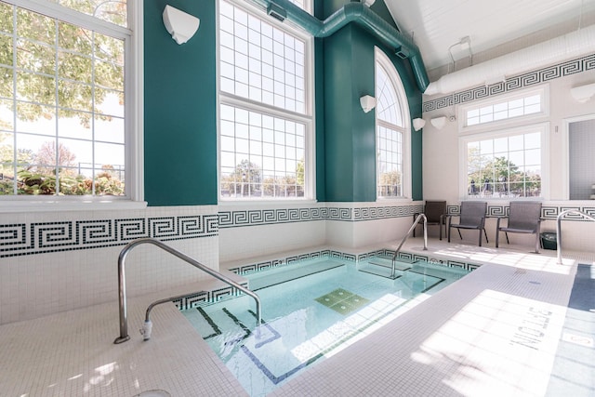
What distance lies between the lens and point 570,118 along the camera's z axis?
4449 millimetres

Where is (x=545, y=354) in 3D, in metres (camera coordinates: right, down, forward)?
(1.53, 0.97, 1.65)

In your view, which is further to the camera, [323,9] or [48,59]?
[323,9]

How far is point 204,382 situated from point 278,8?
4.52m

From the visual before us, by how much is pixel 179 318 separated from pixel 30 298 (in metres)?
1.20

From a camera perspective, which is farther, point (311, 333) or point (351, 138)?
point (351, 138)

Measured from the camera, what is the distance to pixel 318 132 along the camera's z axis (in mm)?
5043

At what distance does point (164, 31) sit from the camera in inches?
107

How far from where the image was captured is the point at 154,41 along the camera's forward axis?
2.68m

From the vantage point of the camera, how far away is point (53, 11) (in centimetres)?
228

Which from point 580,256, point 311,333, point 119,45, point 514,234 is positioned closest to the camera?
point 311,333

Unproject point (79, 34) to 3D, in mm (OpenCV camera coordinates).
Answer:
(-2030, -1524, 2475)

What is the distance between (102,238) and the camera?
2.42m

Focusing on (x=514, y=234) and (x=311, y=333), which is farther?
(x=514, y=234)

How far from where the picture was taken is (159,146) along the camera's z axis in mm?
2715

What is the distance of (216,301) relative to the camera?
271cm

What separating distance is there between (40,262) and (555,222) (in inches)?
276

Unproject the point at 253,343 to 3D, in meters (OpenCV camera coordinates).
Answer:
(-0.34, 1.11, 2.03)

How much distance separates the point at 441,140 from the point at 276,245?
442 centimetres

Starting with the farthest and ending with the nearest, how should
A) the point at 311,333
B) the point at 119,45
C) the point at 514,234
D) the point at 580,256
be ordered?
the point at 514,234 > the point at 580,256 > the point at 119,45 > the point at 311,333

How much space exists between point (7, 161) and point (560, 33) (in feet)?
25.4

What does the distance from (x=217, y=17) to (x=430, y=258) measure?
15.3 feet

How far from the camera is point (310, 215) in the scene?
193 inches
